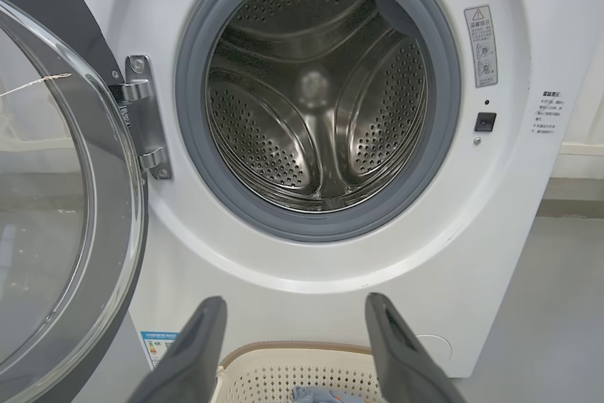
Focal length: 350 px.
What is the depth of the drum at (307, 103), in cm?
40.5
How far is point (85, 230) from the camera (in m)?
0.308
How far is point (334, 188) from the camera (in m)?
0.477
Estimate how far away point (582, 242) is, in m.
1.105
